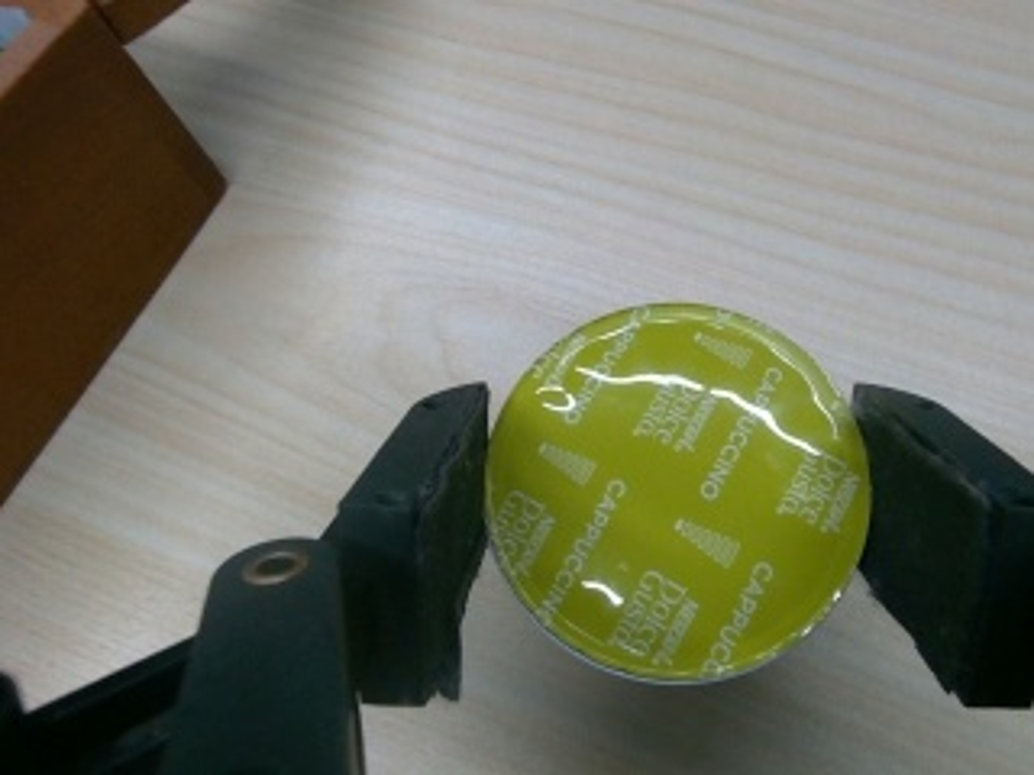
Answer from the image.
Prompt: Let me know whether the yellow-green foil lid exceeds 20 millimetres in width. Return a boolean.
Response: true

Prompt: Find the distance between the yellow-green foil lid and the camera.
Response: approximately 84 millimetres

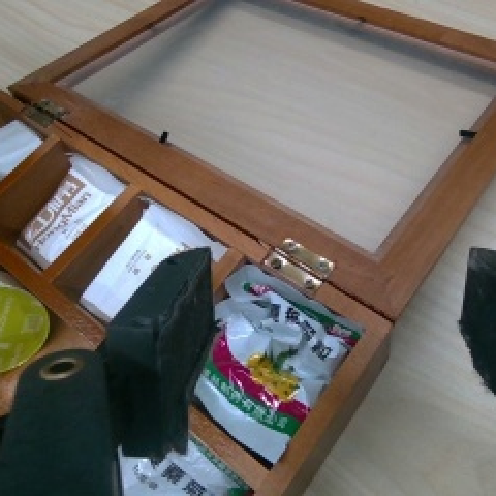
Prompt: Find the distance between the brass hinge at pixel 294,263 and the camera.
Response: approximately 175 millimetres

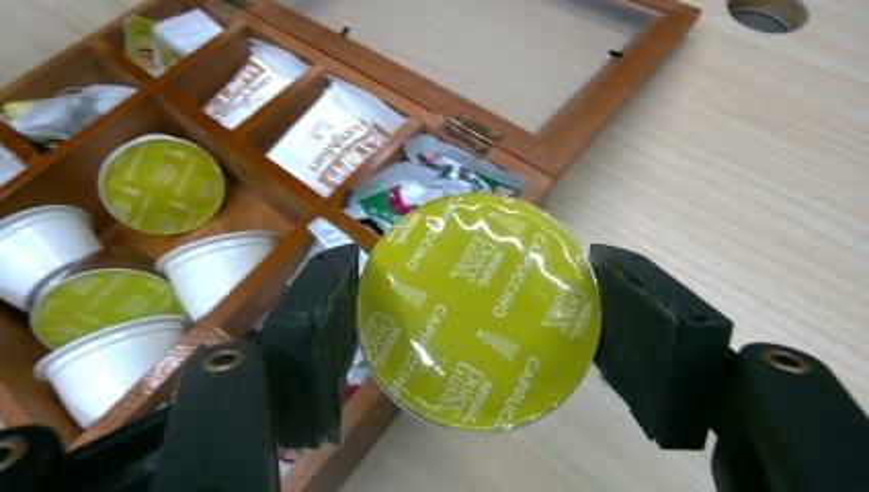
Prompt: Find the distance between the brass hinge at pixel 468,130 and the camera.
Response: approximately 197 millimetres

